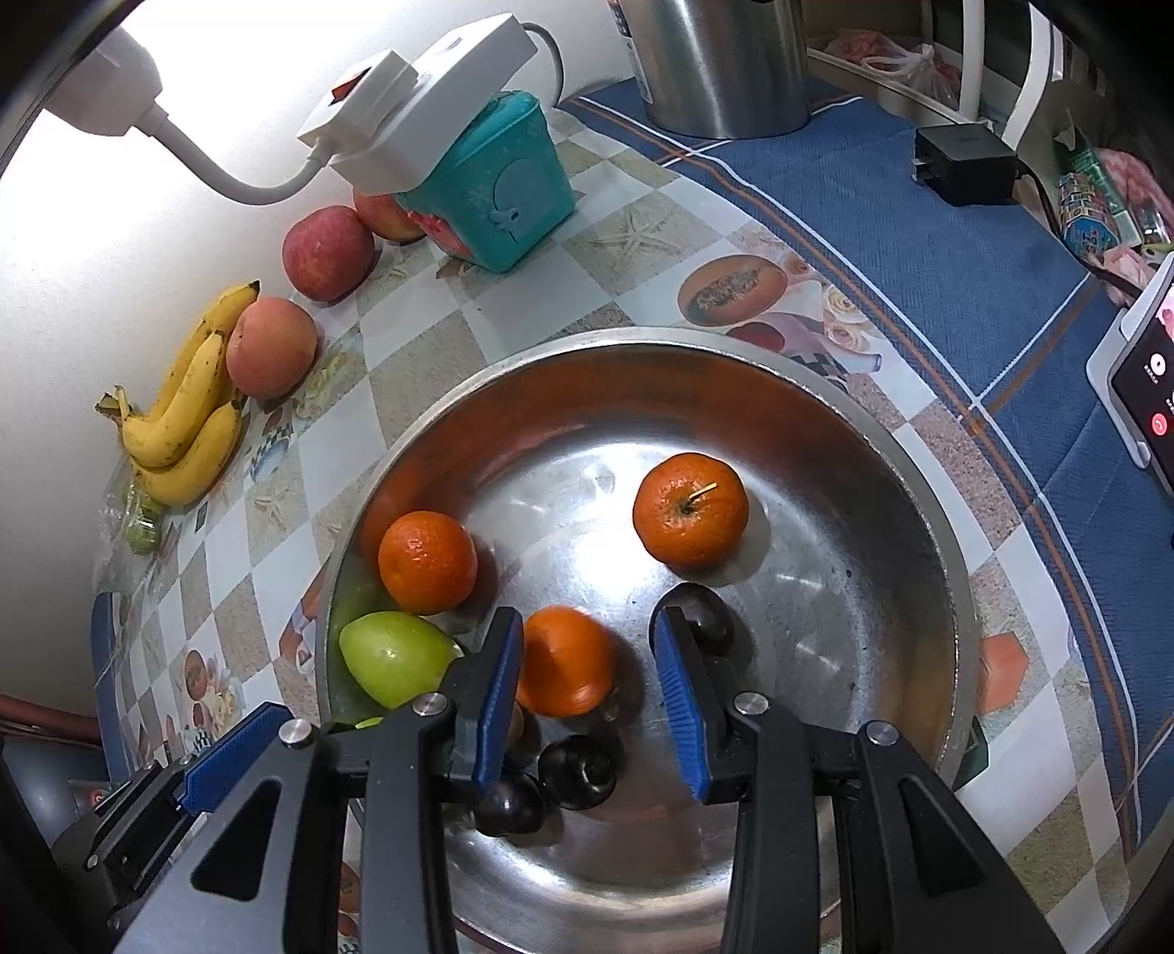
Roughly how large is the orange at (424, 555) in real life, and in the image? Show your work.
True size ≈ 3.9 cm
Edge pixels: (410, 512), (443, 610)
Size in the image = √((443 - 410)² + (610 - 512)²) = 103 px
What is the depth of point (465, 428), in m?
0.172
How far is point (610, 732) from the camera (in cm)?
14.7
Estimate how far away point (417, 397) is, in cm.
21.7
